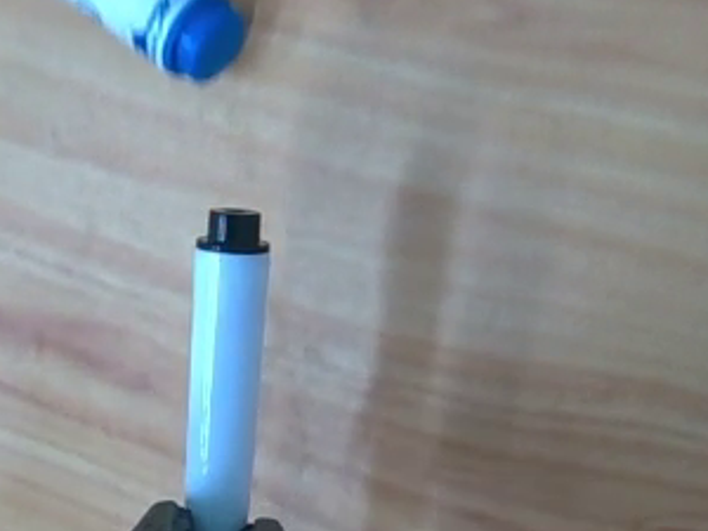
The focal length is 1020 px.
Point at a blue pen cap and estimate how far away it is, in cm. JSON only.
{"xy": [206, 34], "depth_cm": 15.9}
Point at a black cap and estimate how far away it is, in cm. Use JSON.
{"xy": [234, 223], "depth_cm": 12.9}
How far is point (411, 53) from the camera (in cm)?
15.7
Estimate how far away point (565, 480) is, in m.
0.161
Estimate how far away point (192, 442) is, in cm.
13.8
